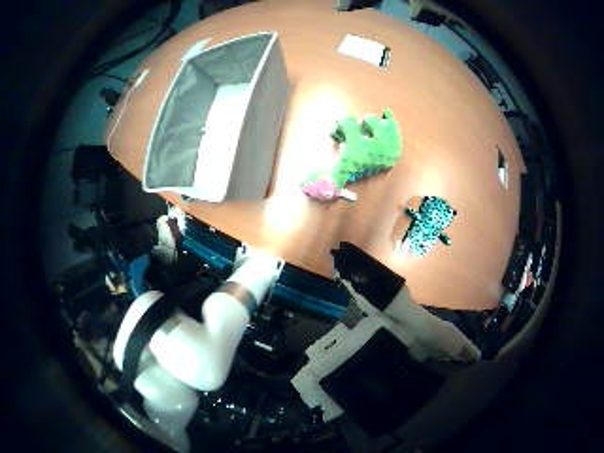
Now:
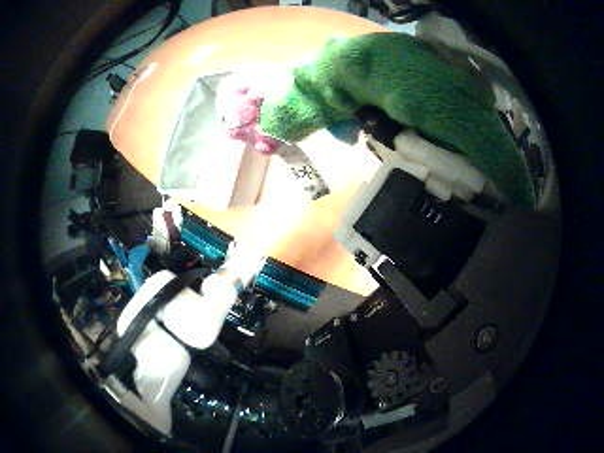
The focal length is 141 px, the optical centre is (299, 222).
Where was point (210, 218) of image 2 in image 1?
[213, 220]
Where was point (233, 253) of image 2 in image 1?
[241, 262]
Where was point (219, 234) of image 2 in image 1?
[225, 239]
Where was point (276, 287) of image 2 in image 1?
[296, 298]
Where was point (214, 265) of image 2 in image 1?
[221, 275]
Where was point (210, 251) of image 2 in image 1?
[216, 260]
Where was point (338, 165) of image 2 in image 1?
hidden
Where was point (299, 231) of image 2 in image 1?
[323, 228]
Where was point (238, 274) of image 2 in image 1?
[250, 289]
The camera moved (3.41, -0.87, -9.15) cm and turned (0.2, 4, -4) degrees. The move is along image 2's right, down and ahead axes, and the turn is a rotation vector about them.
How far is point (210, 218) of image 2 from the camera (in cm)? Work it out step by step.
Same point in image 1: (213, 220)
Lens distortion: too large to triangulate
Estimated depth ~ 43.0 cm
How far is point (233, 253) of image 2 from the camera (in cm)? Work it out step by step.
Same point in image 1: (241, 262)
Lens distortion: small
Without the rotation = (241, 262) rotated by (-0.2, -4, 4) degrees = (226, 259)
Shift in x = 226 - 233 = -7 px, too small to triangulate
Estimated depth ~ 47.5 cm
